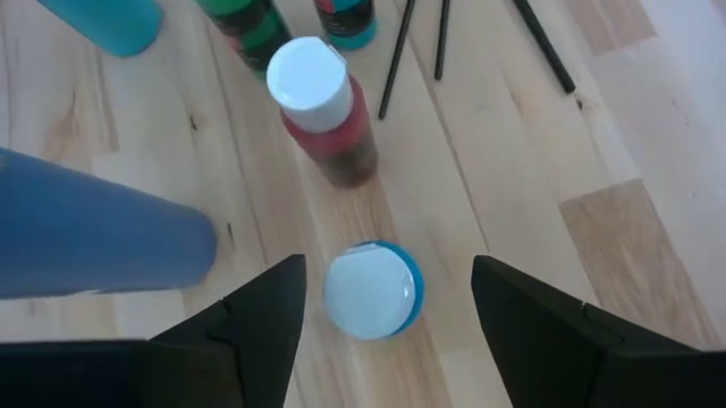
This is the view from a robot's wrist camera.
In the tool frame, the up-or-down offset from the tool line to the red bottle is 45 mm up.
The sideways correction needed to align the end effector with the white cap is 8 mm to the left.
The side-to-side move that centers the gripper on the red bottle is 24 mm to the left.
